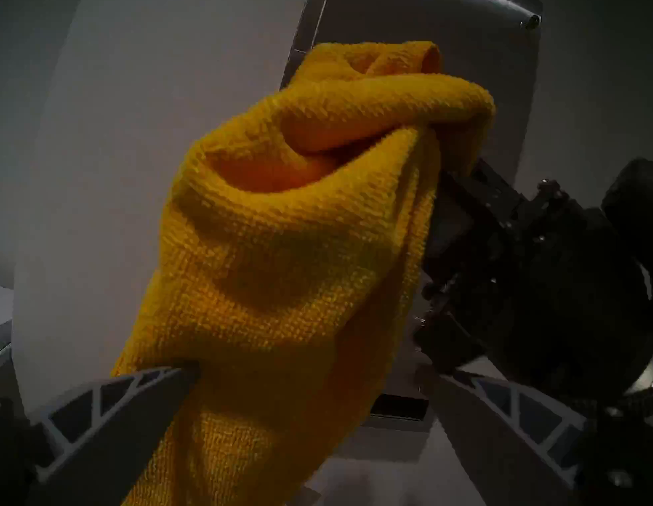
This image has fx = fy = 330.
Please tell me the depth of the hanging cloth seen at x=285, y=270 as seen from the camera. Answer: Roughly 3.8 inches
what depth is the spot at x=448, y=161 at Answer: Roughly 5.4 inches
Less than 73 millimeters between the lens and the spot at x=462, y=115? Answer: No
